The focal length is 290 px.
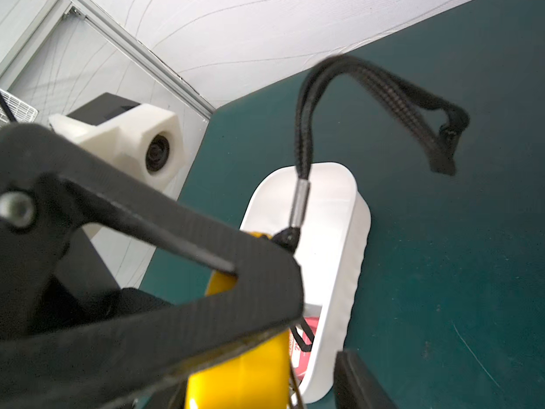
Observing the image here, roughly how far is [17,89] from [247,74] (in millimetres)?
463

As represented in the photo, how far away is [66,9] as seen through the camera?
58.5 centimetres

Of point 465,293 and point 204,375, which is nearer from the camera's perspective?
point 204,375

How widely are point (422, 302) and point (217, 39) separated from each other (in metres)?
0.589

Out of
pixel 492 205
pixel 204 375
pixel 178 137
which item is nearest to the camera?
pixel 204 375

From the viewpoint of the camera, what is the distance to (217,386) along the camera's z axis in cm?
7.1

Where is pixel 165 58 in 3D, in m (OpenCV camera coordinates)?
(-0.261, -0.331, 0.704)

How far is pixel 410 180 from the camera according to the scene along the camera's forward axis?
1.151 feet

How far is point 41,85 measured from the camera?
0.577 meters

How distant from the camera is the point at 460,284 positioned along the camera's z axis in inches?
10.72

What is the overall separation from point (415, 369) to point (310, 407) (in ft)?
0.366

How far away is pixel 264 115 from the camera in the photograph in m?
0.638

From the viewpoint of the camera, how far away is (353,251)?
31.4 cm

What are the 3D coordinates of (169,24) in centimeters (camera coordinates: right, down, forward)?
(-22.1, -35.8, 61.7)

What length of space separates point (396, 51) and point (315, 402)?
464 mm

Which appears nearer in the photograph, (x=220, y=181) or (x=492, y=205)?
(x=492, y=205)

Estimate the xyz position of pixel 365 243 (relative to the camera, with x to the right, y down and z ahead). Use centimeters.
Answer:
(10.5, 4.1, 33.9)

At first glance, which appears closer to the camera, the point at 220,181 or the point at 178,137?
the point at 178,137

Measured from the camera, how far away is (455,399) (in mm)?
239

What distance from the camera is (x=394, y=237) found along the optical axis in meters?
0.331

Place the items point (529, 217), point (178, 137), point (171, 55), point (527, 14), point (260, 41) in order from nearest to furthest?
point (178, 137) → point (529, 217) → point (527, 14) → point (260, 41) → point (171, 55)

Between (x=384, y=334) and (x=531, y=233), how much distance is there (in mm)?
149

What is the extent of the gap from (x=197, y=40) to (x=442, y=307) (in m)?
0.634
